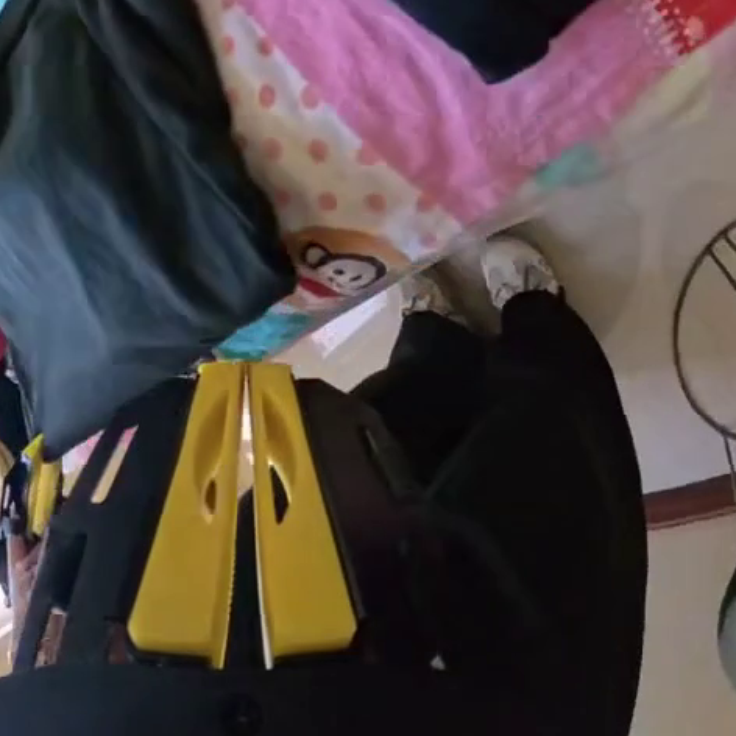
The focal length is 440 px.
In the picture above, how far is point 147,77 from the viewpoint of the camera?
140 mm

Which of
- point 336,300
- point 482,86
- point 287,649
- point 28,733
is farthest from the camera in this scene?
point 336,300

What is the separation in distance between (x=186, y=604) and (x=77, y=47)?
0.762 ft

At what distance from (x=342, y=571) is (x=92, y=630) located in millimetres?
41

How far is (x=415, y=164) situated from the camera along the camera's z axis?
0.15 m

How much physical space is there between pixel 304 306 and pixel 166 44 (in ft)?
0.46

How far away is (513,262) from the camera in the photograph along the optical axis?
2.240 feet

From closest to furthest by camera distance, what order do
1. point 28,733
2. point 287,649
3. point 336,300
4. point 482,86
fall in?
1. point 28,733
2. point 287,649
3. point 482,86
4. point 336,300

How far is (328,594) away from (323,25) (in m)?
0.17

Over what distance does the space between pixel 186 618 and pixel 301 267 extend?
163 mm

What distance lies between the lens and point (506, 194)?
163 mm

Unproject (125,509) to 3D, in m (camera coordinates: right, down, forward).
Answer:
(-0.042, 0.026, 0.067)

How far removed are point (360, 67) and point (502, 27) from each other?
0.07m

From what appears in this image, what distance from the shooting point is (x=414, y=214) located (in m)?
0.17

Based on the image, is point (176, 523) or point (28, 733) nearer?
point (28, 733)

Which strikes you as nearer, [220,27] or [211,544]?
[211,544]

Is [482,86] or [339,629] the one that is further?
[482,86]

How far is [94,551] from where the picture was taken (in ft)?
0.19

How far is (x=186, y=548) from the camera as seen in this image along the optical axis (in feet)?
0.21

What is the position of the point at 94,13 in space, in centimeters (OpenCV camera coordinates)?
(-10.8, -16.3, 13.1)

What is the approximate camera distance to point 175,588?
0.06 meters

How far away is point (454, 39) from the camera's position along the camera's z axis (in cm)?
9.1

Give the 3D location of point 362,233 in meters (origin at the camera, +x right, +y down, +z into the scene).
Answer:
(-0.001, -0.056, 0.180)
